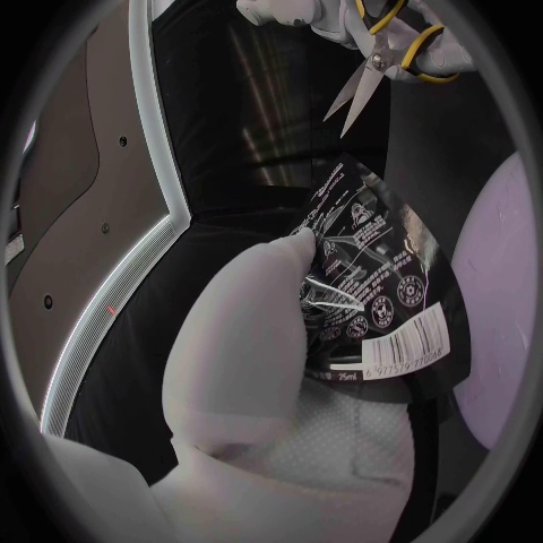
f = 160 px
- Report the depth value at the spot at pixel (210, 214).
Options: 97 in | 36 in | 22 in | 59 in
- 59 in
- Please estimate how far the spot at pixel (312, 172) lies from the spot at pixel (177, 125).
Options: 50 in | 372 in | 190 in | 97 in
- 50 in
- depth of the spot at pixel (173, 181)
Options: 88 in | 49 in
- 49 in
- Could you estimate how far the spot at pixel (152, 264) is from the camera?
Options: 46 in | 14 in | 82 in | 25 in
- 46 in
- In terms of distance to the camera, which is greater: the spot at pixel (198, 177) or the spot at pixel (255, 115)?
Options: the spot at pixel (255, 115) | the spot at pixel (198, 177)
- the spot at pixel (198, 177)
- Give me the range from the camera to the spot at pixel (177, 125).
Options: 65 in | 39 in
- 39 in
